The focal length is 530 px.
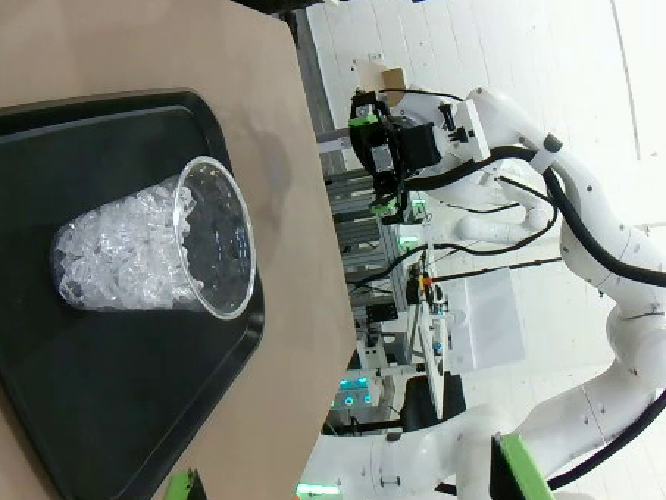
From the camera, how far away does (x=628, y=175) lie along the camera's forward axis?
3672 millimetres

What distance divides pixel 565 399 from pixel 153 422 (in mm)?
642

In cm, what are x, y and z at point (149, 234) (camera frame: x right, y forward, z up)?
(-9.6, 26.8, 1.0)

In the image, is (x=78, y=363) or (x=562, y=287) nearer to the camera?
(x=78, y=363)

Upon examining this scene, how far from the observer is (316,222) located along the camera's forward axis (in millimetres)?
840

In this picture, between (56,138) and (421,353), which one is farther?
(421,353)

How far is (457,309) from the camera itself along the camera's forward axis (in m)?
2.617

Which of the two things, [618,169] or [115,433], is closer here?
[115,433]

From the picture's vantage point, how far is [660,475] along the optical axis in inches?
106.34

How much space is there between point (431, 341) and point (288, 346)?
1972 millimetres

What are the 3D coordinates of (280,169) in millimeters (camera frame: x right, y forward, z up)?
(-72, 715, 110)

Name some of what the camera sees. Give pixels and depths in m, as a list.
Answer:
- iced cup (153, 246): 0.268 m

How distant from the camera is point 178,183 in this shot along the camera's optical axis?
0.269m

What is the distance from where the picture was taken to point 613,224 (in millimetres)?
695

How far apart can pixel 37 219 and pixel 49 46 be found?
124 millimetres

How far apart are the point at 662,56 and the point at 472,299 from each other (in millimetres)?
2627

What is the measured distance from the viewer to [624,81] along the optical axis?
350.4cm

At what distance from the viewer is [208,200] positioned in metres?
0.318
